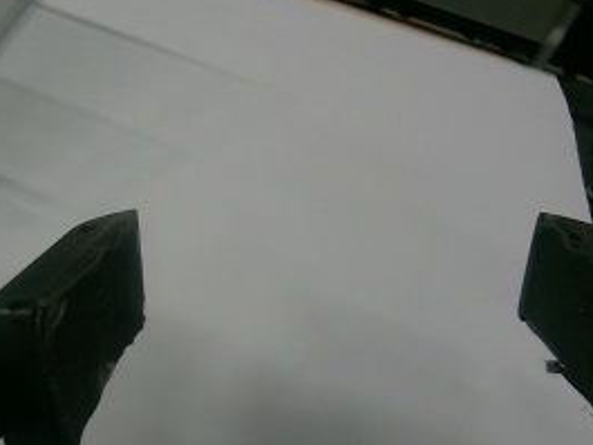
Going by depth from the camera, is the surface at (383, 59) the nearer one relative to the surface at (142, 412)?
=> nope
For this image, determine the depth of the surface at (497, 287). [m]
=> 0.21 metres
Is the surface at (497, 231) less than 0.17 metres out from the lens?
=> nope
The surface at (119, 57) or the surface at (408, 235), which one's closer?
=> the surface at (408, 235)
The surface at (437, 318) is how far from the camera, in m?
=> 0.19 metres
